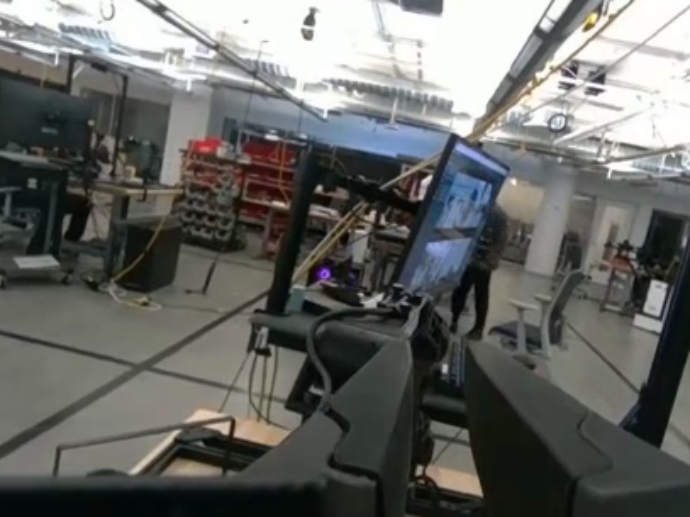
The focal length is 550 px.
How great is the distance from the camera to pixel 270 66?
542.7cm

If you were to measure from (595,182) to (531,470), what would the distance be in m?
5.716

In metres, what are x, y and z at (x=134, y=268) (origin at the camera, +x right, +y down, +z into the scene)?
(-1.800, 0.090, 4.886)

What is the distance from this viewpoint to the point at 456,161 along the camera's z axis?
1221mm

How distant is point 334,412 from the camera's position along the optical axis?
0.073 meters

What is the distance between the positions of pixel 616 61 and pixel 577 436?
18.505ft

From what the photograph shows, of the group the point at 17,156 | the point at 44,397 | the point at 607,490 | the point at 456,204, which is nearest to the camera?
the point at 607,490

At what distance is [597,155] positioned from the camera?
16.644 feet

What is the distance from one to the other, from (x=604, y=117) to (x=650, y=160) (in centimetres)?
59.2

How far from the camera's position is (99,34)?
5445mm

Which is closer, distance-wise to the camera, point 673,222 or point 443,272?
point 443,272

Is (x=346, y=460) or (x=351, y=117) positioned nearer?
(x=346, y=460)

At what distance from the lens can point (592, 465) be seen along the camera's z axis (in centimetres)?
5.7

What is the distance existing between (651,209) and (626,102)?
41.93 inches

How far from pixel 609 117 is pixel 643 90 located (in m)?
0.364

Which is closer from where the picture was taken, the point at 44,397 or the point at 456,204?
the point at 456,204

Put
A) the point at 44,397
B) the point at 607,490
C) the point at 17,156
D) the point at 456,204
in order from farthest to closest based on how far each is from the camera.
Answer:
the point at 17,156
the point at 44,397
the point at 456,204
the point at 607,490

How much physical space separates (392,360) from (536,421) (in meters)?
0.029

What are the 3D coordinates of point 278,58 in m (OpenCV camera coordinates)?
(-0.624, -1.927, 5.386)

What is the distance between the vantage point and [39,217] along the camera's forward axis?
16.098 feet

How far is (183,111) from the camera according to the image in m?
5.668

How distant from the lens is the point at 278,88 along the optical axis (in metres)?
5.477

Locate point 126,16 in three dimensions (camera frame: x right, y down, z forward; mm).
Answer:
(-2056, -2295, 5390)
